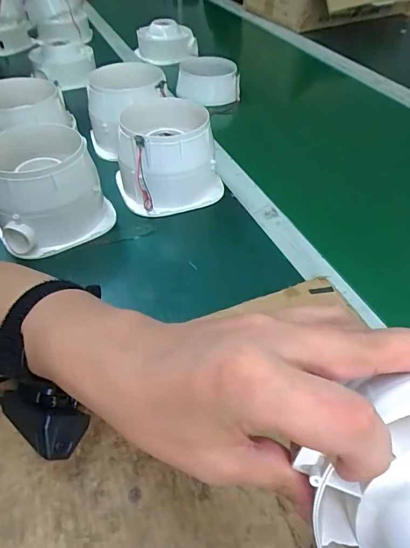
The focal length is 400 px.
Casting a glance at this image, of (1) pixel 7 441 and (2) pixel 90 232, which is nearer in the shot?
(1) pixel 7 441

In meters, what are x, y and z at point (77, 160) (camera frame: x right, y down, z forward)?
(-0.142, -0.126, 0.440)

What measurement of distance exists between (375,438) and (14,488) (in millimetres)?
261

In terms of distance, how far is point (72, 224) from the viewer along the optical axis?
458 mm

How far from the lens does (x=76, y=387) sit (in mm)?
198

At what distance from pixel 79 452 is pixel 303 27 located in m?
1.159

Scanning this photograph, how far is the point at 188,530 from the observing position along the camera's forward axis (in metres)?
0.263

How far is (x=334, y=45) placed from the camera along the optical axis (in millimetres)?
1108

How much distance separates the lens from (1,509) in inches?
10.73

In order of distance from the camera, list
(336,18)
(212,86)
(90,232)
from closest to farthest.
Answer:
(90,232) → (212,86) → (336,18)

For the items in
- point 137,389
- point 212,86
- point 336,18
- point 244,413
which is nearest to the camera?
point 244,413

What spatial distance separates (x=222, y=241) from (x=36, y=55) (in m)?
0.676

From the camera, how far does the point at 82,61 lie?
2.763 ft

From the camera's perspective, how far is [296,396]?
5.46 inches

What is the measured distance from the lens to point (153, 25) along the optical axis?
0.986 metres

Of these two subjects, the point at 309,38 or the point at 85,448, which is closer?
the point at 85,448

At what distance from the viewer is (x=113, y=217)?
1.672 feet

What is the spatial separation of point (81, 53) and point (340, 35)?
690 millimetres

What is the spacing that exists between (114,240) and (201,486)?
29.9cm

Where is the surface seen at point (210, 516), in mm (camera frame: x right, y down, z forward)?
(3, 165, 270)

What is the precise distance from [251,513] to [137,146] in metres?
0.386

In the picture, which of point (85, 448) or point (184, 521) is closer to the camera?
point (184, 521)

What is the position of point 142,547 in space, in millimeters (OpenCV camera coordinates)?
(-41, 178, 258)
